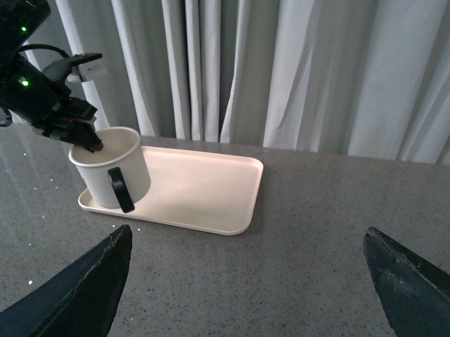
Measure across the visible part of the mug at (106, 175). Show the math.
Actual size ~ 8.5 cm
Edge pixels: (87, 187), (142, 154)
Size in the image = sqrt((142 - 87)**2 + (187 - 154)**2) = 64 px
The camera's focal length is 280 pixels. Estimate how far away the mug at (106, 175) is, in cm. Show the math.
Distance = focal length * actual size / size in the image = 280 * 8.5 / 64 = 37.2 cm
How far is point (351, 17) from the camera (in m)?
0.49
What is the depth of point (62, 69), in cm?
33.2
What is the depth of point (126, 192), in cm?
35.5
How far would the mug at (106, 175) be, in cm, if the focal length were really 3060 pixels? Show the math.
Distance = focal length * actual size / size in the image = 3060 * 8.5 / 64 = 406.4 cm
